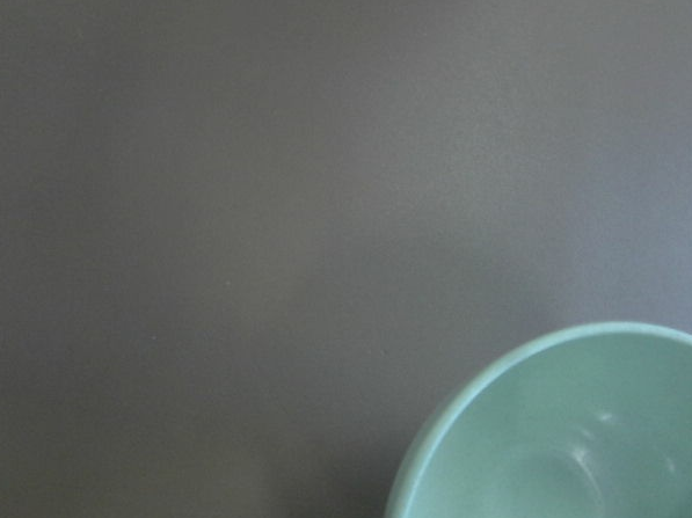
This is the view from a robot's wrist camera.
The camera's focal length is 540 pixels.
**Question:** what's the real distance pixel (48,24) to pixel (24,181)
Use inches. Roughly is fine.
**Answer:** approx. 3 inches

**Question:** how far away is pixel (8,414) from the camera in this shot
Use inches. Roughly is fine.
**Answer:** approx. 7 inches

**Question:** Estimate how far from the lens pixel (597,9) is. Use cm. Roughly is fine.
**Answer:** approx. 28 centimeters

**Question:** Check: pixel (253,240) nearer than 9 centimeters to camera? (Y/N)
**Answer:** N

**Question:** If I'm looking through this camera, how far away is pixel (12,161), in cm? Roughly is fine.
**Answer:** approx. 21 centimeters

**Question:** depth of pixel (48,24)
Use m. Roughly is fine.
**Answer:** approx. 0.22 meters

